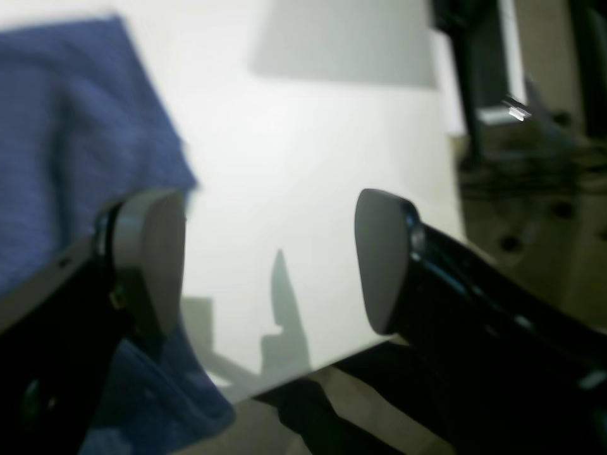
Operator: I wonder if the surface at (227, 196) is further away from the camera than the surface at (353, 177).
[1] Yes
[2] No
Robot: [2] No
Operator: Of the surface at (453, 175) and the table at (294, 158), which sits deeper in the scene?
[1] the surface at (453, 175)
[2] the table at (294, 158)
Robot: [1] the surface at (453, 175)
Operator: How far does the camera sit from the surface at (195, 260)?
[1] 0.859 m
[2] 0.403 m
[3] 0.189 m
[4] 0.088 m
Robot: [3] 0.189 m
